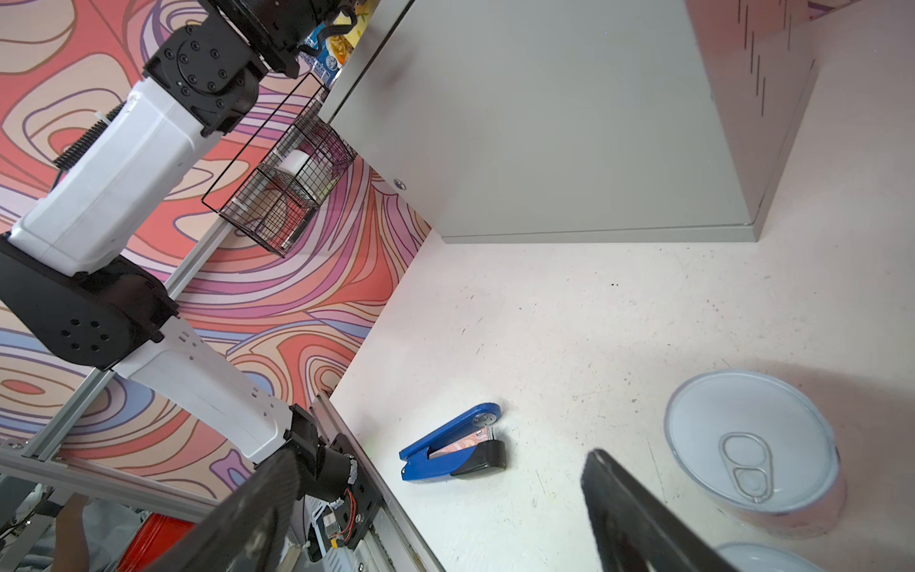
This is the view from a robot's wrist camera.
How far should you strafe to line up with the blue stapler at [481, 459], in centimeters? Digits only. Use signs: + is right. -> 4.7
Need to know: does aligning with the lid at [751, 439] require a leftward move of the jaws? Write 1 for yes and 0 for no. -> 0
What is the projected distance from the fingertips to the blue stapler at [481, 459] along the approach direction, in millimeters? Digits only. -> 161
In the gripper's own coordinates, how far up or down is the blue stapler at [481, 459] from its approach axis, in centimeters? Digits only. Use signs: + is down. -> 21.7
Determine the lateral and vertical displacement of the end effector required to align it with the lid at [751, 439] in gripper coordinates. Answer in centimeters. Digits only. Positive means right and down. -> [18.1, 6.9]
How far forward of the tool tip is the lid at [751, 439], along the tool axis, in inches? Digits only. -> 2.5
